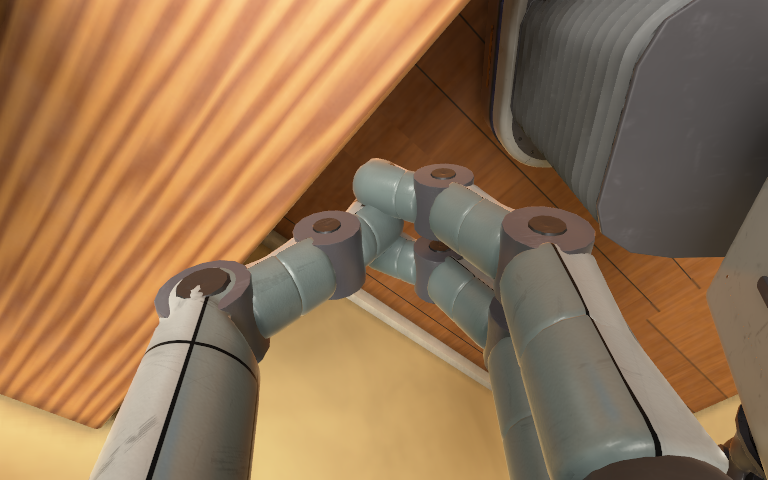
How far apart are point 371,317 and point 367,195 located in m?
1.39

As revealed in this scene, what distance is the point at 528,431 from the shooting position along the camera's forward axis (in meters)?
0.07

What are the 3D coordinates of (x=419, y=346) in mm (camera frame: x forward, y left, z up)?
(1564, -144, -433)

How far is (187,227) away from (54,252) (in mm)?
174

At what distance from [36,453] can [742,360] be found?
0.93m

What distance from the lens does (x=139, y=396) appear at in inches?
2.37

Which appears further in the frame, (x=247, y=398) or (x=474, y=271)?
(x=474, y=271)

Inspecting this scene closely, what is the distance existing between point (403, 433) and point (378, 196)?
1234 mm

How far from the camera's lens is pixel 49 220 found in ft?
1.44

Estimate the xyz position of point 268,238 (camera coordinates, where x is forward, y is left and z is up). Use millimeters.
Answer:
(1292, 388, 5)

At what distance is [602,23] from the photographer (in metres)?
0.49

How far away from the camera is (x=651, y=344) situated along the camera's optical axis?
5.448 ft

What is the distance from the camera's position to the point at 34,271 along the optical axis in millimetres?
479

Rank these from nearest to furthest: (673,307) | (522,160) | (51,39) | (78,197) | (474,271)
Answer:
(474,271), (51,39), (78,197), (522,160), (673,307)

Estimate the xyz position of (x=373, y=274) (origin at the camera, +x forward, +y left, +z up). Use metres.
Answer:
(1.449, 0.040, -0.130)

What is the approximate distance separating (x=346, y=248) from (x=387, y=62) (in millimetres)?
297

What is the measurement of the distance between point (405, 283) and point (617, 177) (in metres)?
1.07

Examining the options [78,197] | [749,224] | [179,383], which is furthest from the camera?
[78,197]

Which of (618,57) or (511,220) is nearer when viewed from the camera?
(511,220)

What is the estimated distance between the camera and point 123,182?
413 mm

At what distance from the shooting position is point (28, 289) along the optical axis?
49.5 cm

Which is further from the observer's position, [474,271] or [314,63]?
[314,63]

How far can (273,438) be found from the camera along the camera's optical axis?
0.88 meters
